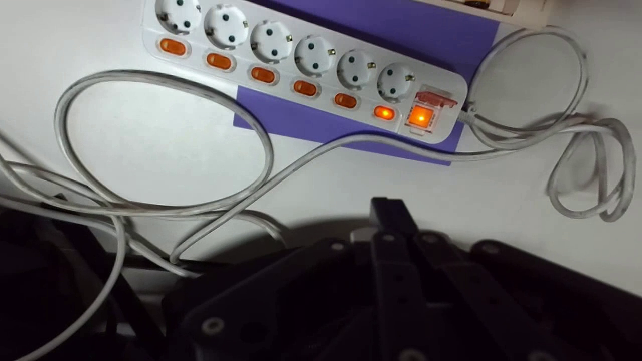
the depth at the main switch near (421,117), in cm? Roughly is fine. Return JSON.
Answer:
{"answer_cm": 38}
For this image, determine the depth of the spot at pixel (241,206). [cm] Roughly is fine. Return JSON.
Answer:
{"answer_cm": 42}
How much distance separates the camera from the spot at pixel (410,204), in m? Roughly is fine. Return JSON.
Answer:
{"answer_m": 0.46}
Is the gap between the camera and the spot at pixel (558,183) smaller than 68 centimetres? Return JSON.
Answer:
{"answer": true}
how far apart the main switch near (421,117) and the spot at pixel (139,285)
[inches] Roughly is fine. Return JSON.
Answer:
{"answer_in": 15}
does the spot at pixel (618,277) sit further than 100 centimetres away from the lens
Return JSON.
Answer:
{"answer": false}
